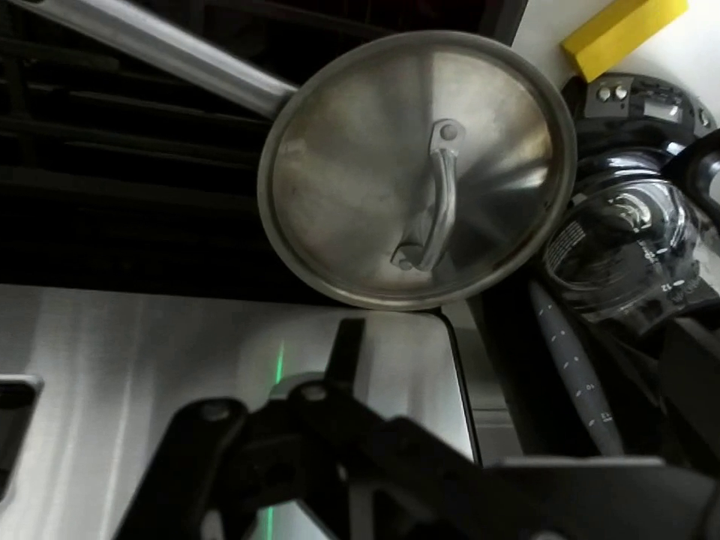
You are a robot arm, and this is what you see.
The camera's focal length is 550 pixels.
> Is the lid more than 10 inches in width? Write 1 for yes and 0 for no.
0
> The arched handle at (445, 207) to the lid at (379, 181), how far?
1.8 inches
